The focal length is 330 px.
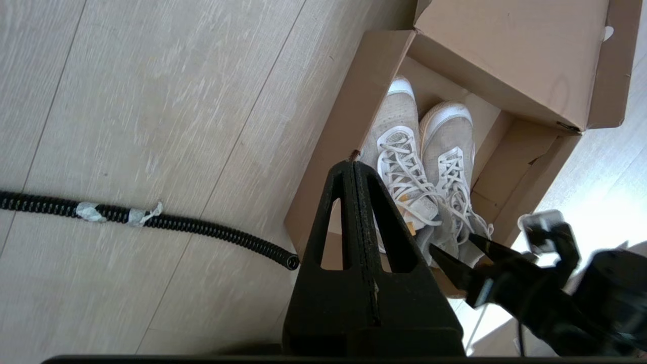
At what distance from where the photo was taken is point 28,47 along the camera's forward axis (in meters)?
0.344

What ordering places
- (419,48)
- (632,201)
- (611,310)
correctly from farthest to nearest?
1. (632,201)
2. (419,48)
3. (611,310)

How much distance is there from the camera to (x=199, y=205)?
1.500 ft

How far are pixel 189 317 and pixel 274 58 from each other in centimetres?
40.8

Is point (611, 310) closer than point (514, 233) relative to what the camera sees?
Yes

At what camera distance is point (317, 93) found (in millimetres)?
462

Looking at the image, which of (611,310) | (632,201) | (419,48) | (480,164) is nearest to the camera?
(611,310)

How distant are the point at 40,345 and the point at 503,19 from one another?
0.731 meters

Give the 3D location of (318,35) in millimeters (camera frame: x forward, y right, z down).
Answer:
(437, -5, -202)

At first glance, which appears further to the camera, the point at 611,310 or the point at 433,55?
the point at 433,55

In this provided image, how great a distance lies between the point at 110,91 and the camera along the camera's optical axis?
381mm

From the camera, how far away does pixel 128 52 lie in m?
0.375

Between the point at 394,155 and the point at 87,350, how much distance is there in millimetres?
517

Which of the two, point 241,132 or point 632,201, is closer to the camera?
point 241,132

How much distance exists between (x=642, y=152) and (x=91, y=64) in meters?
1.078

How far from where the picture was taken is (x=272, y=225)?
19.89 inches

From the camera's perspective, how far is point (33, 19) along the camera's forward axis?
1.112 ft

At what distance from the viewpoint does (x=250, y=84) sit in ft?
1.410

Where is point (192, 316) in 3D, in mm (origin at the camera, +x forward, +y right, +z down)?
(510, -204, 204)

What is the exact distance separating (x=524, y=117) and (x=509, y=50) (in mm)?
189

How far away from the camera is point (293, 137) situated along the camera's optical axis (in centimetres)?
47.2

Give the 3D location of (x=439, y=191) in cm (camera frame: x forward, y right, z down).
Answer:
(48.2, 17.3, 0.8)

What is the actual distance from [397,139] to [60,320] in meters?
0.520
